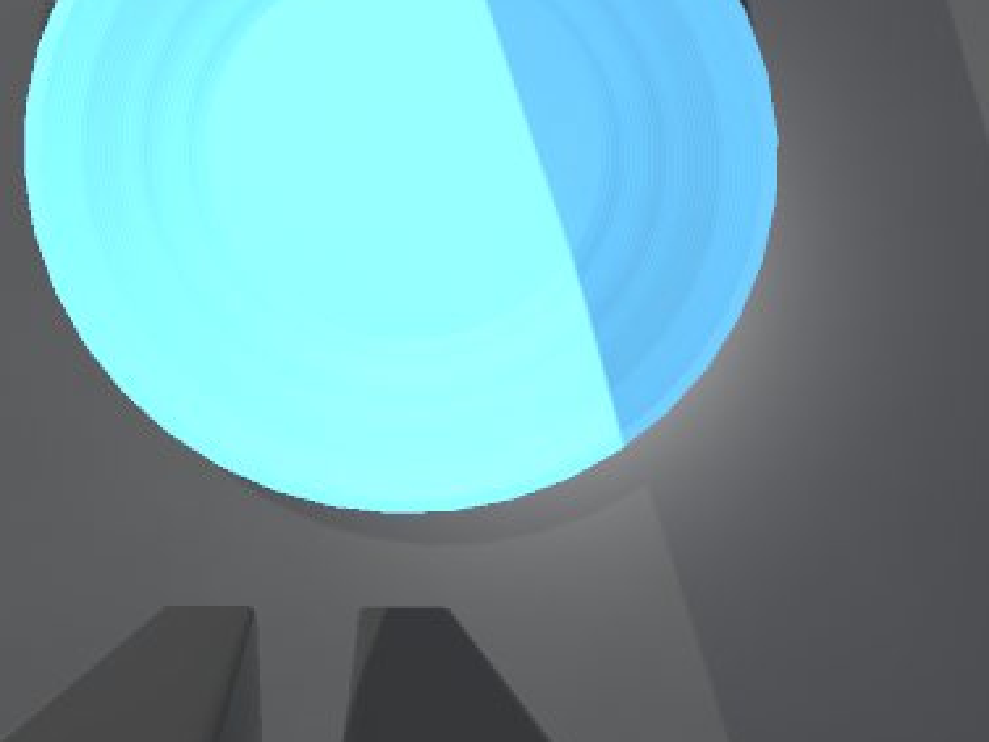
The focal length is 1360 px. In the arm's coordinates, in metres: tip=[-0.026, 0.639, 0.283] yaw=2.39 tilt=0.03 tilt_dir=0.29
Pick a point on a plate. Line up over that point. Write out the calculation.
Plate: pixel (400, 153)
Where the gripper would land: (416, 84)
Gap right in the picture ≈ -0.004 m
Gap up in the picture ≈ -0.015 m
Picture right, in the arm's axes = (cos(yaw), sin(yaw)) = (cos(2.39), sin(2.39)) = (-0.731, 0.683)
Picture up, in the arm's axes = (-sin(yaw), cos(yaw)) = (-0.683, -0.731)
Move = gap right × picture right + gap up × picture up = -0.004 × (-0.731, 0.683) + (-0.015) × (-0.683, -0.731) = (0.013, 0.008) m
Target = tip + move = (-0.026, 0.639) + (0.013, 0.008) = (-0.013, 0.647) m
Distance to move = √(0.013² + 0.008²) = 0.015 m
Lined up before the move (within 0.02 m)? 0.015 < 0.02, so yes
